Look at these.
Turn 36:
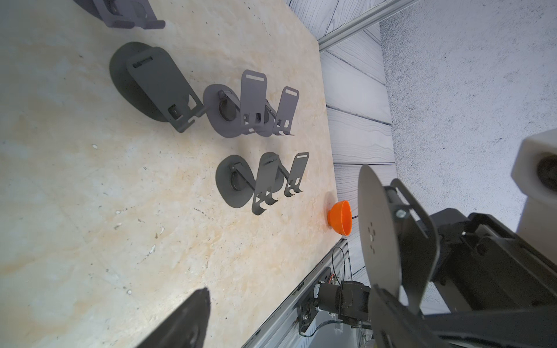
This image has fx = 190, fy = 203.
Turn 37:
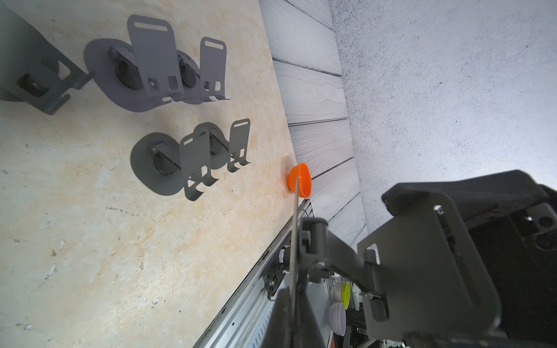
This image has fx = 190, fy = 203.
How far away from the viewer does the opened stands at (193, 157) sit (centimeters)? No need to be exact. 25
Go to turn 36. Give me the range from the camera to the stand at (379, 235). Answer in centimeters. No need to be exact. 11
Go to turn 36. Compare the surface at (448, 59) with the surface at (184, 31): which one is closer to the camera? surface at (184, 31)
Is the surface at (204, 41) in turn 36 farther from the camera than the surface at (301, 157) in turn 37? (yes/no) No
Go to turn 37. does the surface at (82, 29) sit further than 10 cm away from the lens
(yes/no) Yes
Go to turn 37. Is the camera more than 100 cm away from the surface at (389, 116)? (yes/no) No
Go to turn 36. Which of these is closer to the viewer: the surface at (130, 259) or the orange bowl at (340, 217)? surface at (130, 259)
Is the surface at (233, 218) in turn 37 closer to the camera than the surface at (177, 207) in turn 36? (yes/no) No
